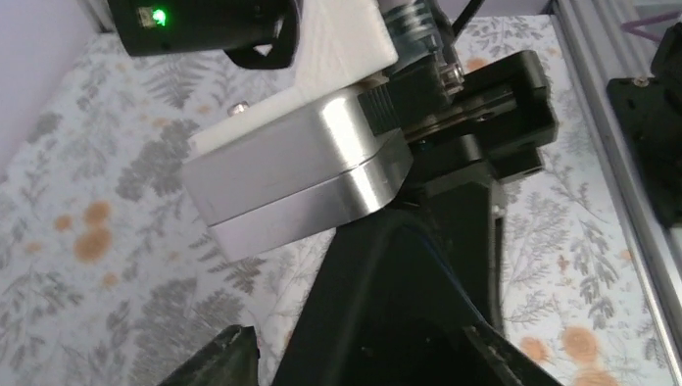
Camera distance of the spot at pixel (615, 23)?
568 mm
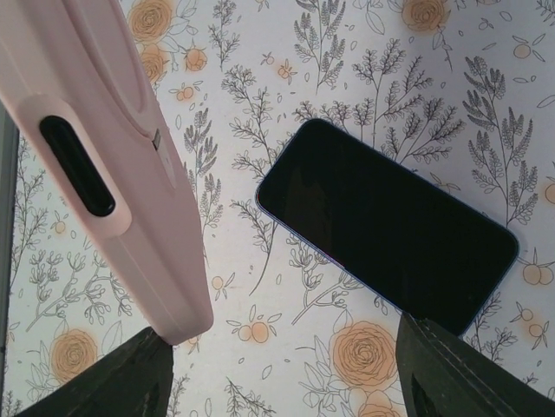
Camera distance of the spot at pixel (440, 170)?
224 mm
